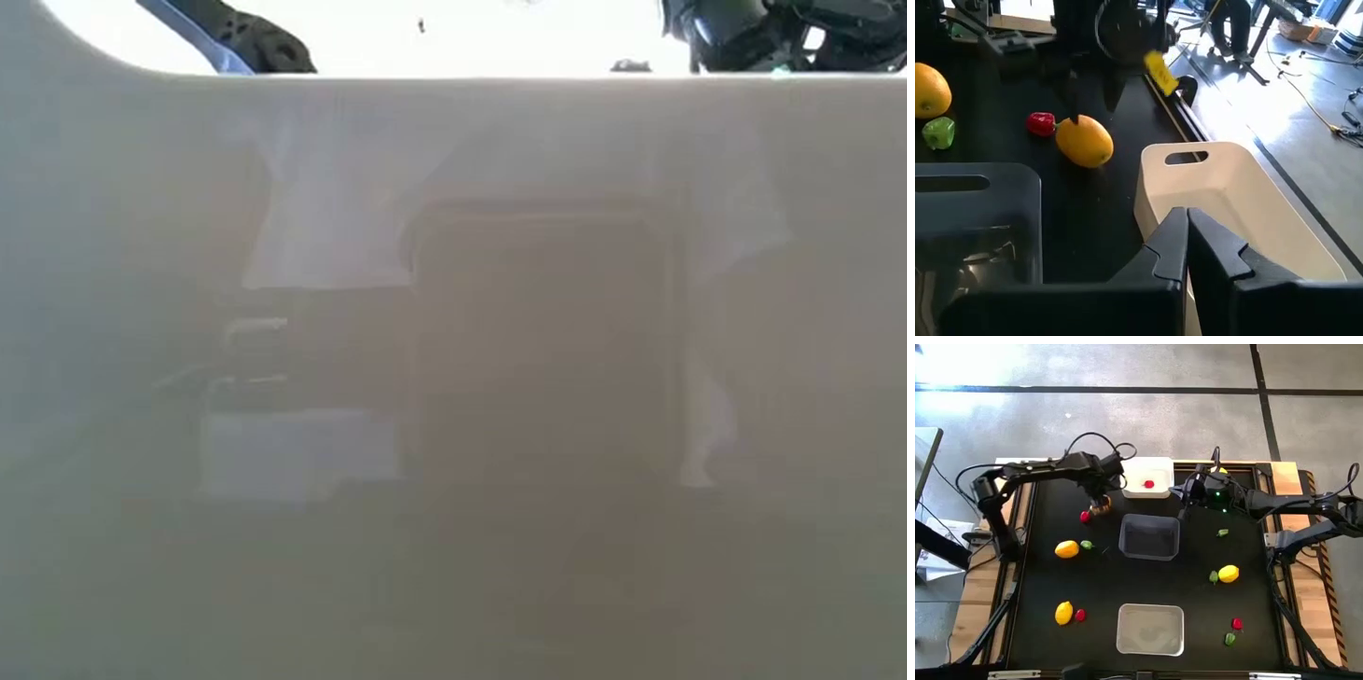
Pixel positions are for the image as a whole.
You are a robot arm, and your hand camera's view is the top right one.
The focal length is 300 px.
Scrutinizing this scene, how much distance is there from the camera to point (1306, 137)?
2314 millimetres

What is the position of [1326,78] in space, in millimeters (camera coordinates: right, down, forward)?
(2184, -1036, 3351)

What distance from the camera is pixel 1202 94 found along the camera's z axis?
96.50 inches

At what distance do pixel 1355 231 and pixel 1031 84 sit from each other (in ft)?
6.158

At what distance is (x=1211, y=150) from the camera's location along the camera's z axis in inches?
14.00

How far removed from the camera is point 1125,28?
24.6cm

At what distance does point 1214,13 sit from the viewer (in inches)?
114.54

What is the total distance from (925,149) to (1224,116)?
2142mm

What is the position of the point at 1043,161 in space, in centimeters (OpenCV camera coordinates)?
(-11.7, -0.7, 38.2)

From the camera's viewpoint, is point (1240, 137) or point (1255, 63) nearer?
point (1240, 137)

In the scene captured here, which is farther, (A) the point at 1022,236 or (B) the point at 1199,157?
(B) the point at 1199,157

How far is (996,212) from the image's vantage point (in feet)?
0.978

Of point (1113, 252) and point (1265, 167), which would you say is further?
point (1265, 167)

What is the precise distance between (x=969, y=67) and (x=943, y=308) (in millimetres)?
381

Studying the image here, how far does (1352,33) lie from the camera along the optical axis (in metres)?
3.943

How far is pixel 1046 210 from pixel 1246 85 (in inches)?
109.98

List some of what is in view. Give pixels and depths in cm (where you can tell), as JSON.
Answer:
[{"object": "white basket", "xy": [1250, 201], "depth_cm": 35.1}, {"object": "clear basket", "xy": [947, 224]}]

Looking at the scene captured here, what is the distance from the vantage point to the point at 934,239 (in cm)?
28.1
